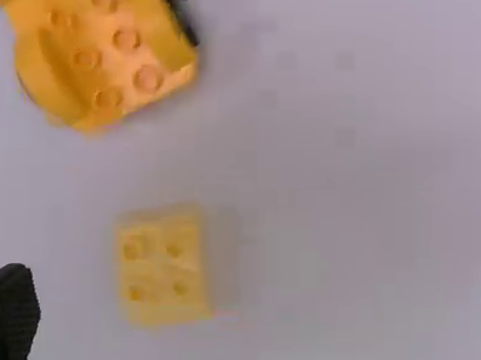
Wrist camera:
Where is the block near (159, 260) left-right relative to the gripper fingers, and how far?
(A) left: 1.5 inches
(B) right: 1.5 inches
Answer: A
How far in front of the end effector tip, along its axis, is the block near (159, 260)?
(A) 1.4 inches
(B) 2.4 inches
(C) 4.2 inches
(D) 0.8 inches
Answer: B
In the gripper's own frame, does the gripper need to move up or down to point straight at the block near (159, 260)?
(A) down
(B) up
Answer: A
